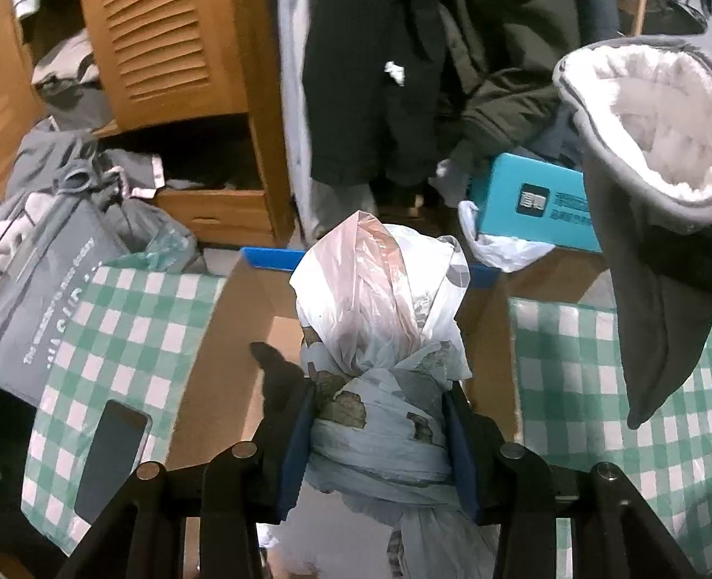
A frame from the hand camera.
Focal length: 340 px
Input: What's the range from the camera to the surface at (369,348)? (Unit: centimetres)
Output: 10.7 cm.
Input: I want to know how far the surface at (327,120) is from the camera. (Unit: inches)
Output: 18.7 in.
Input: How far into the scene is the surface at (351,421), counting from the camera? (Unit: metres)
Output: 0.094 m.
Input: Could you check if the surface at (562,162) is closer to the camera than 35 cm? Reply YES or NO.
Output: NO.
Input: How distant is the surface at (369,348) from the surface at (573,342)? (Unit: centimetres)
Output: 33.6 cm.
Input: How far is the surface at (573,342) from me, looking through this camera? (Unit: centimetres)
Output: 32.9 cm.
